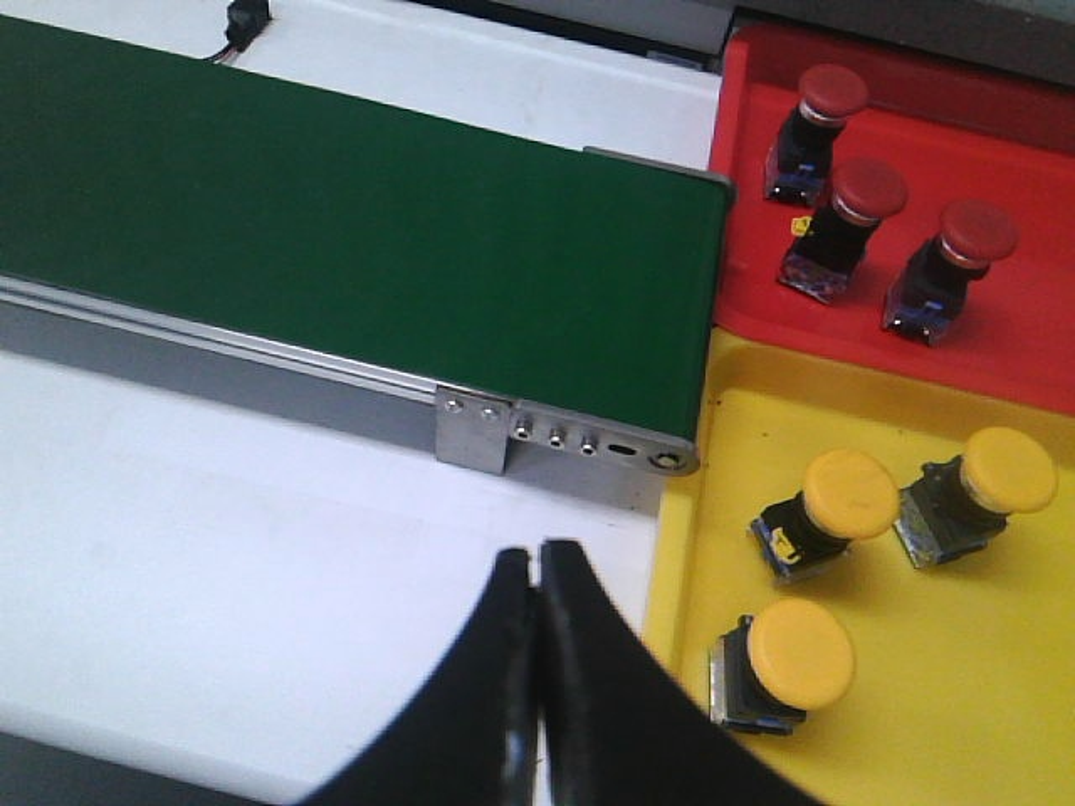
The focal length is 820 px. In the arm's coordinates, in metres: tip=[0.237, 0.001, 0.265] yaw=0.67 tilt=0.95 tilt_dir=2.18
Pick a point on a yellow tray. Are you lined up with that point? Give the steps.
Yellow tray: pixel (991, 674)
Going straight down, the gripper lands: below the picture
Error right in the picture ≈ 0.218 m
Error up in the picture ≈ 0.059 m
Picture right, in the arm's axes = (cos(yaw), sin(yaw)) = (cos(0.67), sin(0.67)) = (0.784, 0.621)
Picture up, in the arm's axes = (-sin(yaw), cos(yaw)) = (-0.621, 0.784)
Move = error right * picture right + error up * picture up = 0.218 * (0.784, 0.621) + 0.059 * (-0.621, 0.784) = (0.134, 0.182) m
Goal = tip + move = (0.237, 0.001) + (0.134, 0.182) = (0.371, 0.183) m
Distance to move = sqrt(0.134^2 + 0.182^2) = 0.226 m
Lined up (within 0.02 m)? 0.226 >= 0.02, so no
